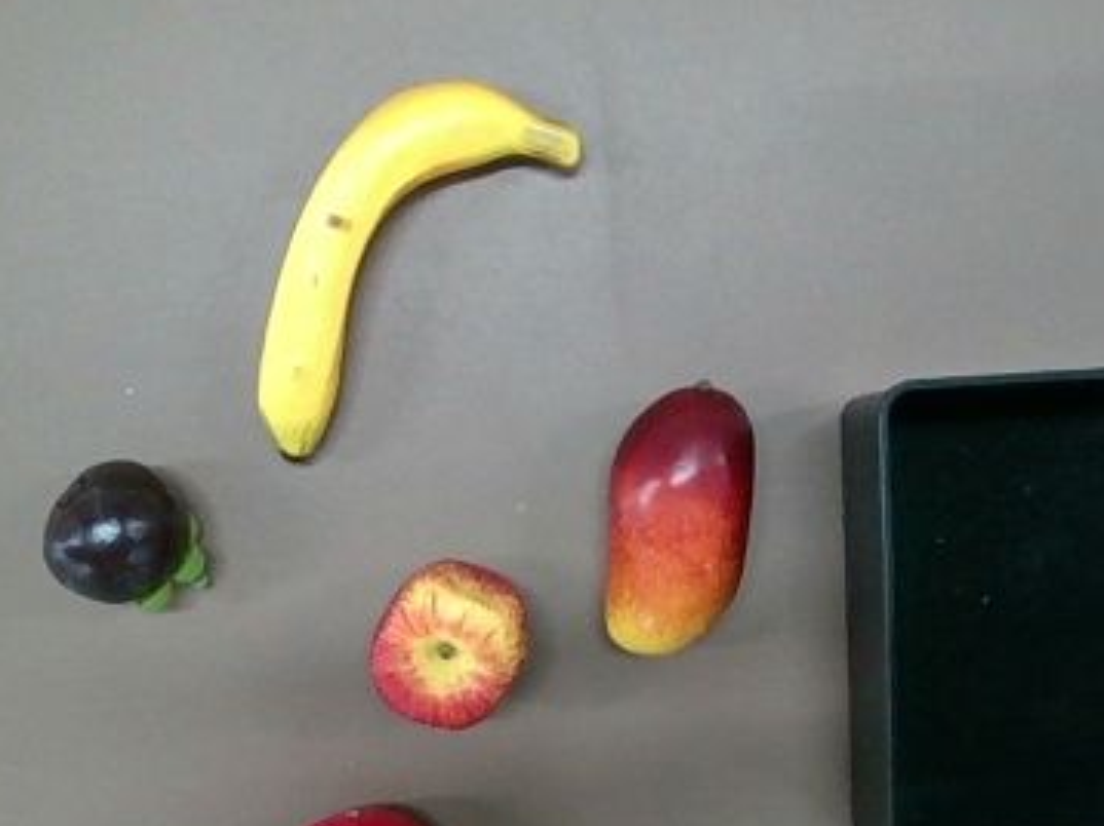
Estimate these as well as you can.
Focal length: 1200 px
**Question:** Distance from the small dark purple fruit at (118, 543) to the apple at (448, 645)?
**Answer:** About 14.8 cm.

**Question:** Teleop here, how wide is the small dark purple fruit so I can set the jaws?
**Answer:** Close to 6.1 cm.

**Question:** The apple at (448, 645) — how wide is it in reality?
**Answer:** Looks like 6.2 cm.

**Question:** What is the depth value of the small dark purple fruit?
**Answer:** About 50.9 cm.

